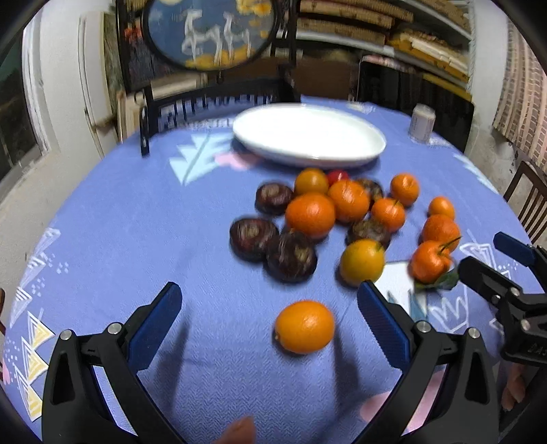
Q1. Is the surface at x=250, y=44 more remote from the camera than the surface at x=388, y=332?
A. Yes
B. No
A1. A

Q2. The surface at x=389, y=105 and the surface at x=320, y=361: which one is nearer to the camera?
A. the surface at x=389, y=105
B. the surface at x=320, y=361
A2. B

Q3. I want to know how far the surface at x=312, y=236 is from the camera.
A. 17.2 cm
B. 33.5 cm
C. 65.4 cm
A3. A

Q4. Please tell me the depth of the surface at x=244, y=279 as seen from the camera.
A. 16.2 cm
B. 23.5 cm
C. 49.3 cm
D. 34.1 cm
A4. A

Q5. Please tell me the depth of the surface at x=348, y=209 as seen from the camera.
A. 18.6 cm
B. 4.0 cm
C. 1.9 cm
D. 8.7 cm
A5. A

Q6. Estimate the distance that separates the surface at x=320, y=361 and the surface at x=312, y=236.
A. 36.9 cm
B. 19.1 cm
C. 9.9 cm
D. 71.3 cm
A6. C

